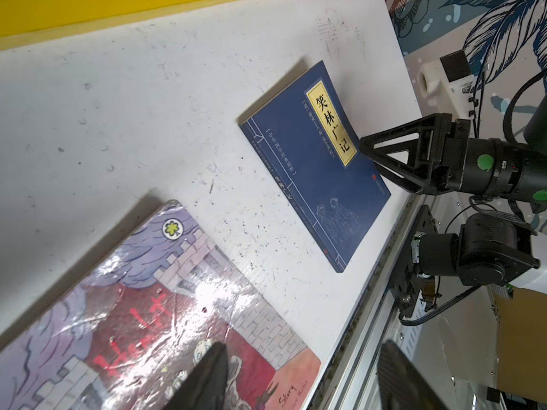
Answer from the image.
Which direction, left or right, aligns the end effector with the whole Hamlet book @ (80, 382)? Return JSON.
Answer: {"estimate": "left"}
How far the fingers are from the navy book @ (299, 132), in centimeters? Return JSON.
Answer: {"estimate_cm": 21.9}
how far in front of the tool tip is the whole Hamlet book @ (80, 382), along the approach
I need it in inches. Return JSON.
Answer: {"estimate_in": 1.1}
